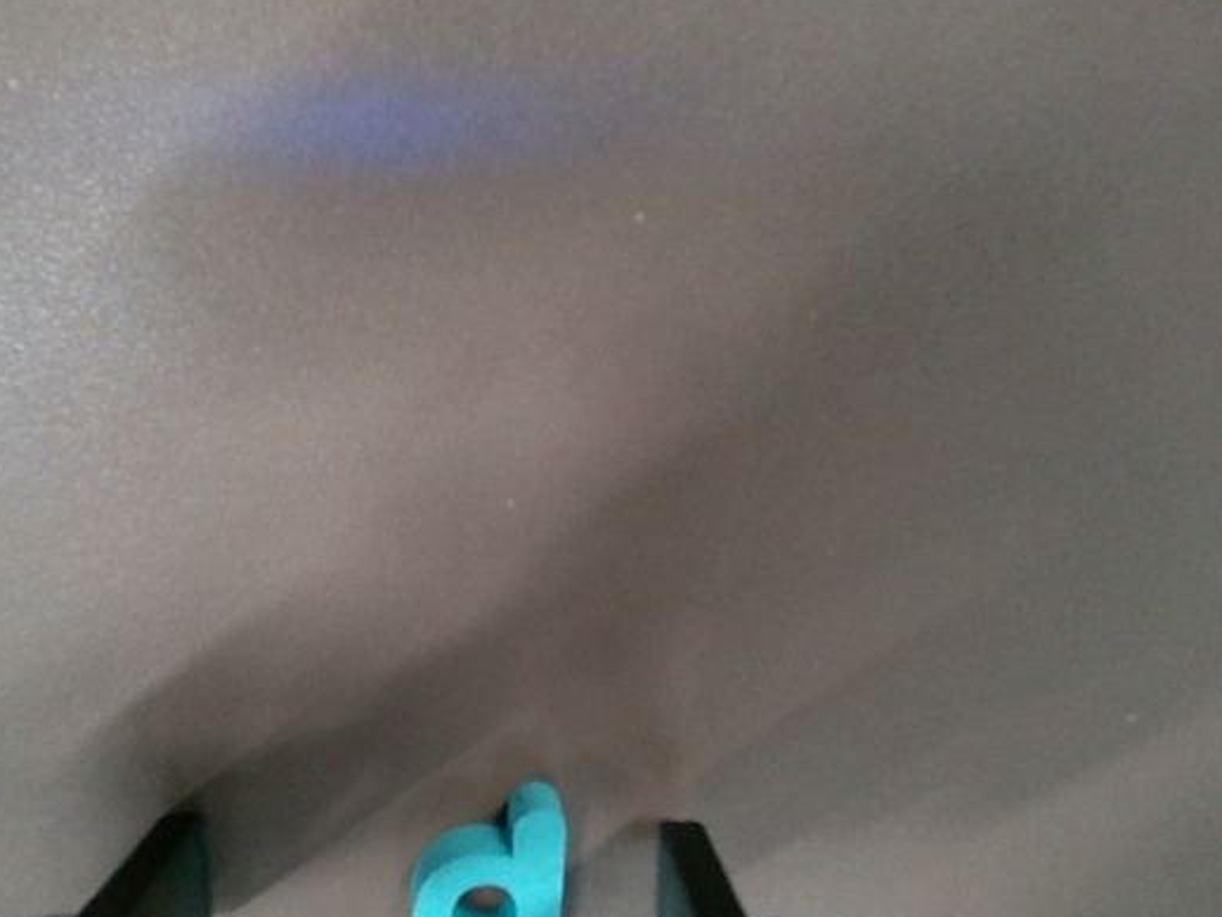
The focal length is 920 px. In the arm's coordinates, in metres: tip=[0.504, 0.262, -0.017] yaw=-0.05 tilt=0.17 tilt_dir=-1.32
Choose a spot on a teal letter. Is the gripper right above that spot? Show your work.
Teal letter: at (514, 861)
Spot straight below the gripper: (441, 854)
Error right in the picture ≈ 0.011 m
Error up in the picture ≈ 0.011 m
Picture right, in the arm's axes = (cos(yaw), sin(yaw)) = (cos(-0.05), sin(-0.05)) = (0.999, -0.050)
Picture up, in the arm's axes = (-sin(yaw), cos(yaw)) = (0.050, 0.999)
Move = error right × picture right + error up × picture up = 0.011 × (0.999, -0.050) + 0.011 × (0.050, 0.999) = (0.012, 0.010) m
Target = tip + move = (0.504, 0.262) + (0.012, 0.010) = (0.516, 0.272) m
Length of the move = √(0.012² + 0.010²) = 0.016 m
Lined up (within 0.02 m)? 0.016 < 0.02, so yes
